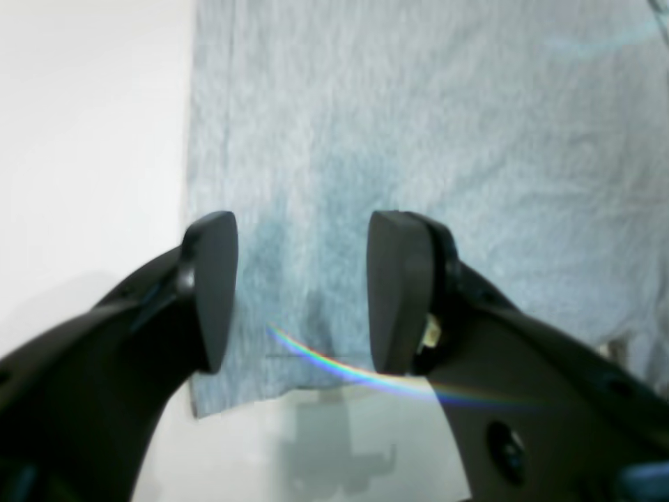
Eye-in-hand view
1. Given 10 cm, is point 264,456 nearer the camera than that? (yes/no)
No
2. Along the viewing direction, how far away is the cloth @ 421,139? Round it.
Around 29 cm
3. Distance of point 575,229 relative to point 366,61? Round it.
Around 28 cm
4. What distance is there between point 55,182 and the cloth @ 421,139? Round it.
Around 24 cm
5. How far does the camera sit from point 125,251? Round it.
Around 20 cm
